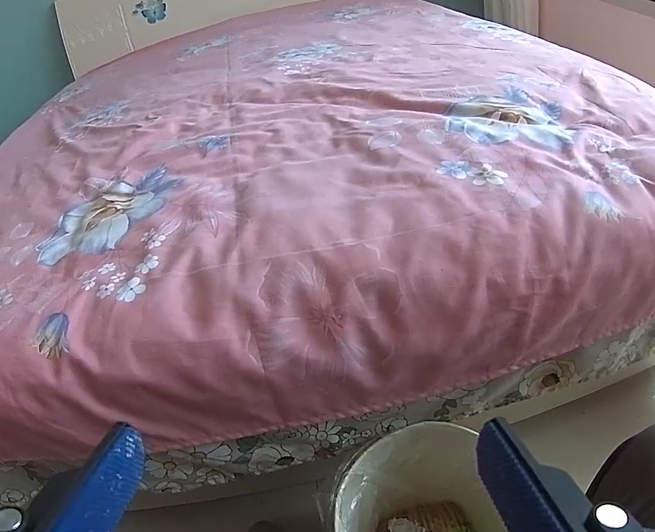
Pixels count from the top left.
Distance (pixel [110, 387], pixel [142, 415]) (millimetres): 45
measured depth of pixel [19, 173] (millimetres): 869
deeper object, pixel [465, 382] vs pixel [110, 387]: pixel [465, 382]
